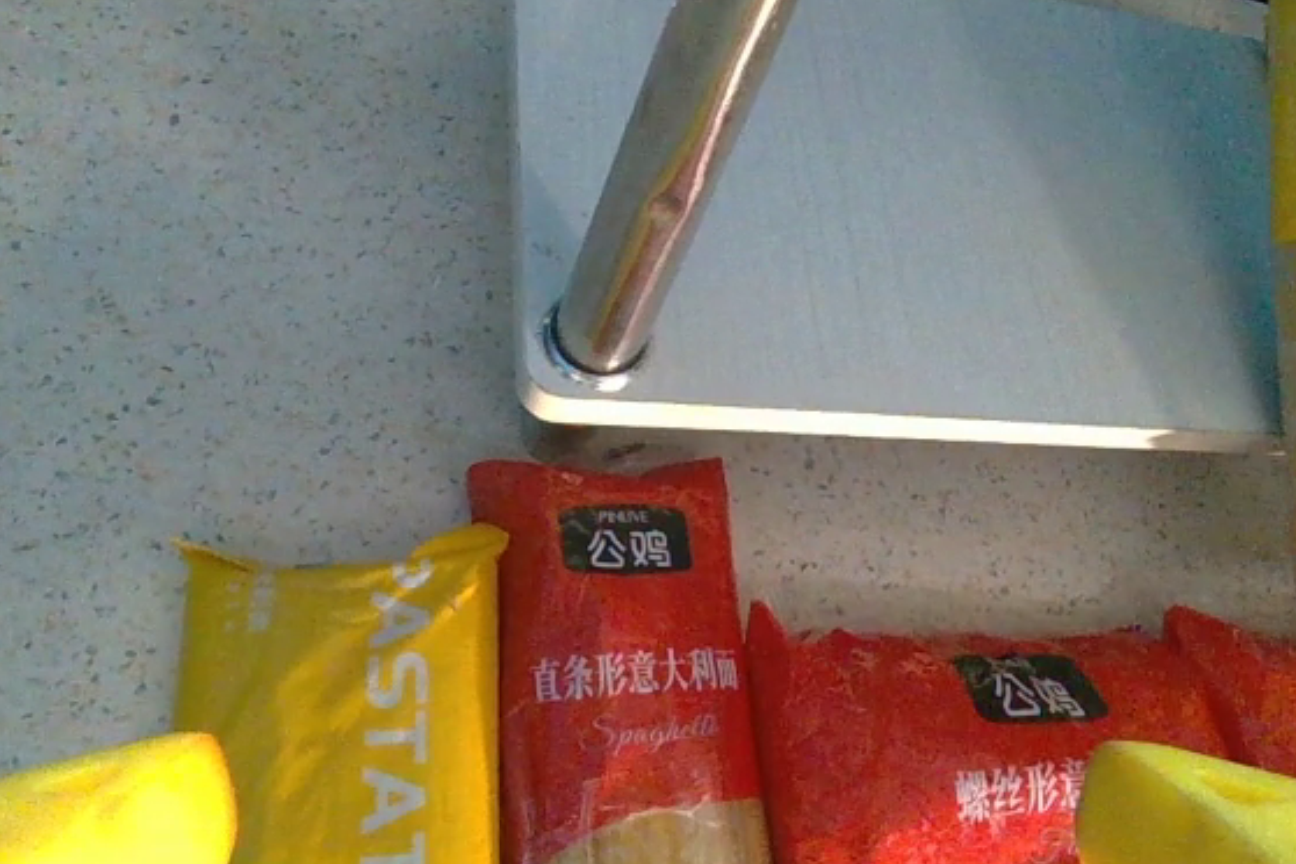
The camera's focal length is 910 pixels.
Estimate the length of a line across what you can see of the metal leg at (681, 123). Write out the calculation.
Real size: about 2.1 cm
Opposite edges: (637, 105), (731, 145)
Size in the image = sqrt((731 - 637)^2 + (145 - 105)^2) = 102 px
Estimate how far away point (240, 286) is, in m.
0.298
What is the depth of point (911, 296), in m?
0.289
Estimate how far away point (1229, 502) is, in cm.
37.8
